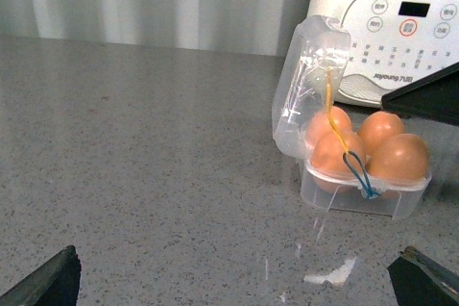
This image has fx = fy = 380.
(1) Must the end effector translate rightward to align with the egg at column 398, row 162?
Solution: Yep.
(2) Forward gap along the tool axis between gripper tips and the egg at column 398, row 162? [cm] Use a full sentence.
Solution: Looking down the gripper's axis, the fingertips are behind the egg at column 398, row 162 by 19.1 cm.
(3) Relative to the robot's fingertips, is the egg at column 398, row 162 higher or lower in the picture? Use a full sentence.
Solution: In the picture, the egg at column 398, row 162 appears higher than the robot's fingertips.
